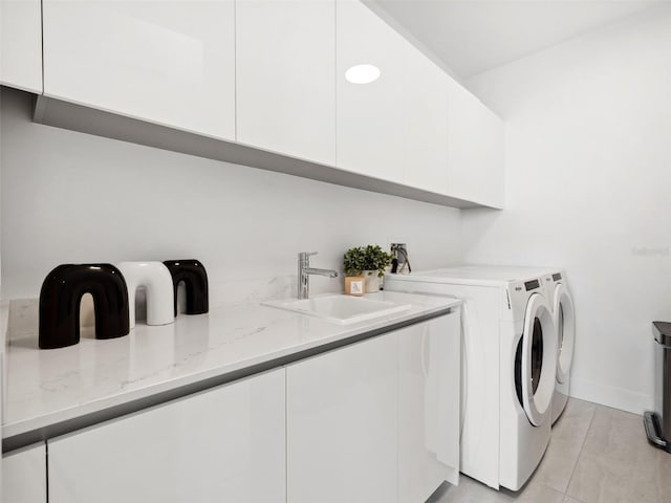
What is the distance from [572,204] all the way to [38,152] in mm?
3078

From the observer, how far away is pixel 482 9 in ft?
7.22

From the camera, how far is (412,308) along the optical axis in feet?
4.43

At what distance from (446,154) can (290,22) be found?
48.3 inches

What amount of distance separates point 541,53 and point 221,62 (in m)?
2.79

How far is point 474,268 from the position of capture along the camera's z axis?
8.54 ft

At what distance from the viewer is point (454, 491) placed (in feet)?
5.18

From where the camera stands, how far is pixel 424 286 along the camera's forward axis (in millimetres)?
1800

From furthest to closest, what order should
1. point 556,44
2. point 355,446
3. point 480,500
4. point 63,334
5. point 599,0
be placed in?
point 556,44, point 599,0, point 480,500, point 355,446, point 63,334

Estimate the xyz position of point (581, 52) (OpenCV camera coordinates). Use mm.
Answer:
(1828, -1478, 2512)

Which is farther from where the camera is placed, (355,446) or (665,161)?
(665,161)

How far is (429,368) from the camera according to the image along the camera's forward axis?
4.52 feet

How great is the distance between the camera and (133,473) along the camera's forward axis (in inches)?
23.7

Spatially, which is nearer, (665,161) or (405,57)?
(405,57)

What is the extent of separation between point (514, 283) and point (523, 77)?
6.97ft

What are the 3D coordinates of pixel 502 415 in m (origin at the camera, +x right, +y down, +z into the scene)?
(0.76, 0.75, 1.54)

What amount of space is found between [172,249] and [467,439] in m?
1.60

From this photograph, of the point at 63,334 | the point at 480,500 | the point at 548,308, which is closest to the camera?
the point at 63,334

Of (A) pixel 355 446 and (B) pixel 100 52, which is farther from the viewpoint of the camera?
(A) pixel 355 446

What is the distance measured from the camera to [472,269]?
2496mm

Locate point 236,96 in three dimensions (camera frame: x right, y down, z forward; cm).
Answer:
(-30, -48, 104)

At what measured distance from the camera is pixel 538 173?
2713 millimetres

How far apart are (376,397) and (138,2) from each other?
1.30 meters
